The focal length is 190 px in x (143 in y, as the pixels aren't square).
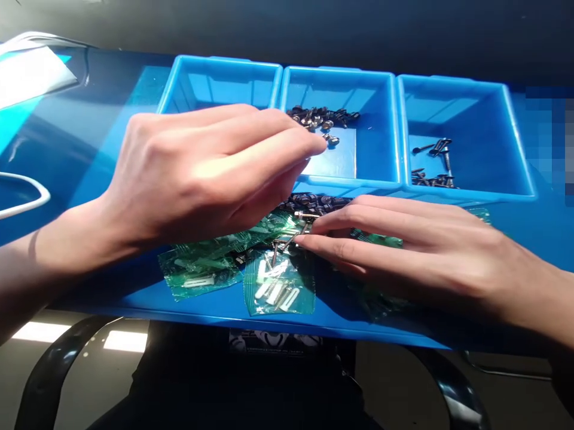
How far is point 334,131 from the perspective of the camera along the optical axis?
0.22 m

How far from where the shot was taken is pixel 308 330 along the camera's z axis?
6.44 inches

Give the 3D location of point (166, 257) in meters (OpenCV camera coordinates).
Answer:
(-0.100, 0.047, 0.141)

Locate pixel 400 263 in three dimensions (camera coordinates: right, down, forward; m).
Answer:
(0.054, 0.031, 0.106)

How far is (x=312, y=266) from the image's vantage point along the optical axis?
0.18 meters

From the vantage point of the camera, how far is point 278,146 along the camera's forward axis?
0.242ft

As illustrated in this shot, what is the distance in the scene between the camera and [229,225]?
10.3cm

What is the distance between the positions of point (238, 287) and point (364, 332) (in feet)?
0.37

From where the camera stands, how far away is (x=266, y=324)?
0.511 ft

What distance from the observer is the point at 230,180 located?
0.06m

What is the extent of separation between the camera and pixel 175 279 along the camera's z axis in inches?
5.65

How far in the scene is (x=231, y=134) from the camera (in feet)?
0.23

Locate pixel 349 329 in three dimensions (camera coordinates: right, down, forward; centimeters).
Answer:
(5.0, 12.5, 17.1)
